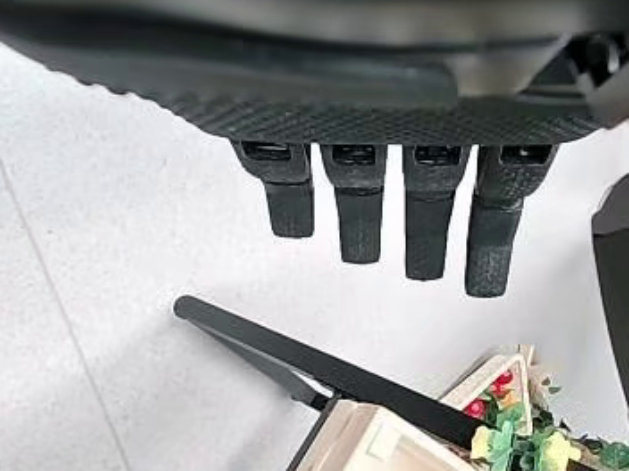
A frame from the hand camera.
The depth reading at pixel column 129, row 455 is 72.1 cm.
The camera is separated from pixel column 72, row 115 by 63.3 cm.
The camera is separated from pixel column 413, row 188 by 13.2 cm.
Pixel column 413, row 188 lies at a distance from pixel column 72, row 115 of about 58.3 cm.
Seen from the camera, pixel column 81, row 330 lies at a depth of 66.4 cm.
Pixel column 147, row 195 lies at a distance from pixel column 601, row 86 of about 67.9 cm.
